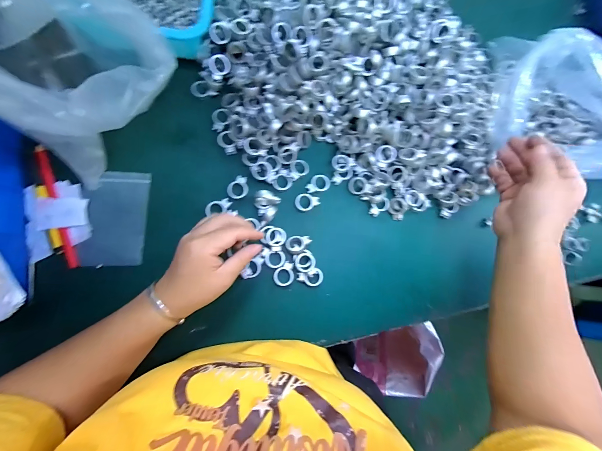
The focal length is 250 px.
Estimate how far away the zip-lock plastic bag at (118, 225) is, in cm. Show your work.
Edge pixels: (113, 171), (113, 266)
True size ≈ 12.8 cm
Size in the image = 266 - 171 = 95 px
Depth = focal length × true size / size in the image = 250 × 12.8 / 95 = 33.7 cm
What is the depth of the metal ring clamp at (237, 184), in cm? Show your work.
Edge pixels: (238, 175), (238, 199)
True size ≈ 3.4 cm
Size in the image = 199 - 175 = 24 px
Depth = focal length × true size / size in the image = 250 × 3.4 / 24 = 35.4 cm
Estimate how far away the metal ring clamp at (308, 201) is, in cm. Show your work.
Edge pixels: (294, 203), (320, 203)
True size ≈ 3.8 cm
Size in the image = 320 - 294 = 26 px
Depth = focal length × true size / size in the image = 250 × 3.8 / 26 = 36.5 cm
